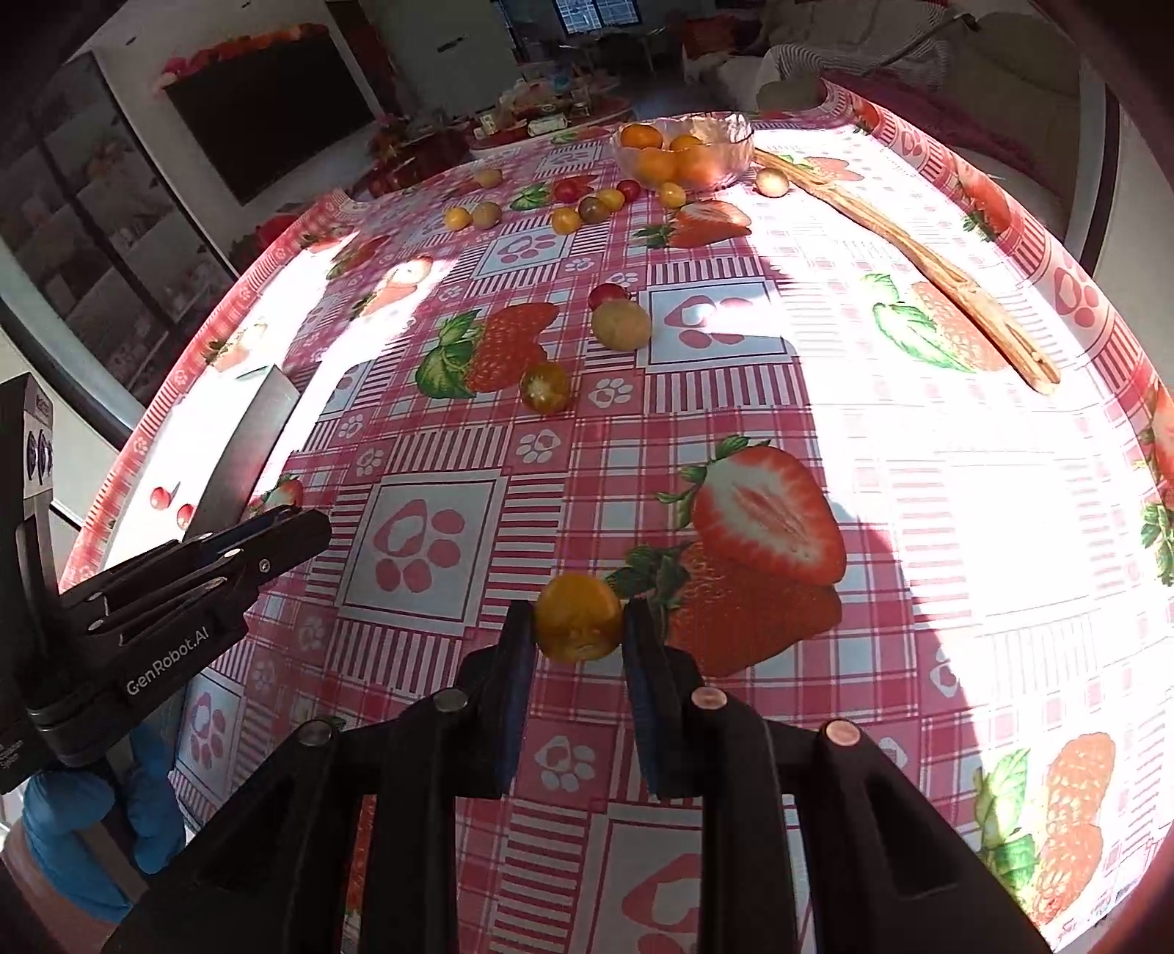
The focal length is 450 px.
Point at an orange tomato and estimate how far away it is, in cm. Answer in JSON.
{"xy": [577, 610], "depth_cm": 11.0}
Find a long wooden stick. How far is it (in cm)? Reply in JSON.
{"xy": [853, 207], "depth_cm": 22.1}
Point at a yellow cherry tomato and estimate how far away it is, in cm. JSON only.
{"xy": [670, 194], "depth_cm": 27.0}
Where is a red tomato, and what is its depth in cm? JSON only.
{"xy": [609, 289], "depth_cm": 21.4}
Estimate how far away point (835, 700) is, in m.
0.11
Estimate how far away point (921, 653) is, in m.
0.11
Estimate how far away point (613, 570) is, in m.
0.15
